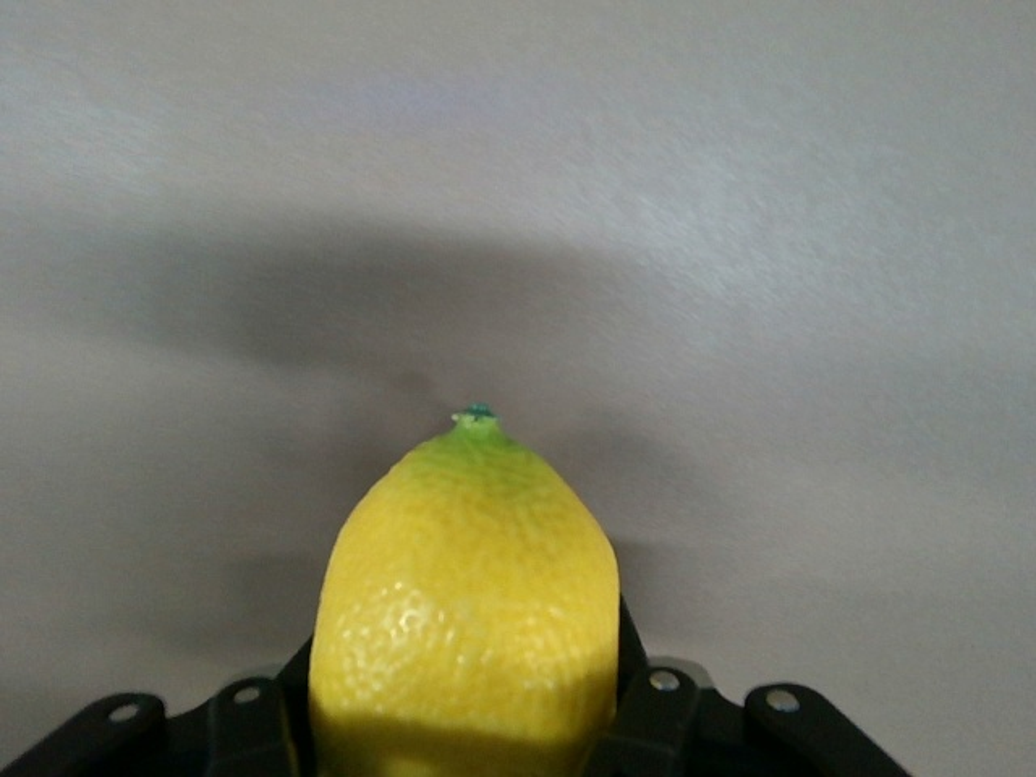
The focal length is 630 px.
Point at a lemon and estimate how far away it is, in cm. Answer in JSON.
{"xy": [465, 651], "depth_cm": 9.4}
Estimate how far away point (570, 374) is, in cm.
16.3
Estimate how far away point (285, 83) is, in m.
0.15
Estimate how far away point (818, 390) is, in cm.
16.2
